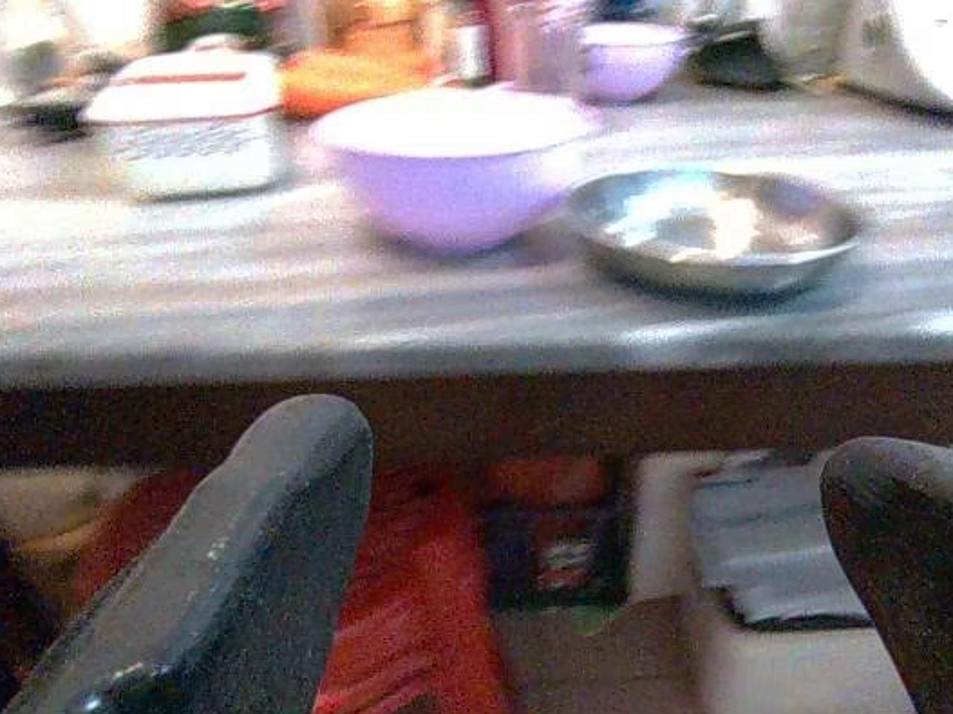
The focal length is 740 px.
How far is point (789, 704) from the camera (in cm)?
91.4
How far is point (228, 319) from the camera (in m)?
0.35
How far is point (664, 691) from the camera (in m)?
0.98
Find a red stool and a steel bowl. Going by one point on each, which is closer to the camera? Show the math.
Red stool: at (415, 637), depth ≈ 57.1 cm
Steel bowl: at (698, 230), depth ≈ 43.0 cm
Comparison: 43.0 < 57.1
Closer to the camera: steel bowl
